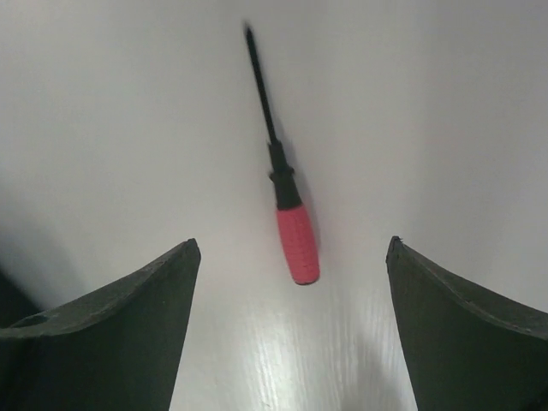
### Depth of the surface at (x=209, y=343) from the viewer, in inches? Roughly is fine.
~12 inches

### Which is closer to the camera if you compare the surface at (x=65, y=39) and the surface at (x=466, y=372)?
the surface at (x=466, y=372)

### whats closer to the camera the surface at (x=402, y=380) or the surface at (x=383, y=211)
the surface at (x=383, y=211)

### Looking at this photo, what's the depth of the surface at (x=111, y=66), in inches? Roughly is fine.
~9 inches

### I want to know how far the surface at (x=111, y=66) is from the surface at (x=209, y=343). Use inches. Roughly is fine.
~8 inches

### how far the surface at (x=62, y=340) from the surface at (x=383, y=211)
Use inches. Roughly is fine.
~8 inches

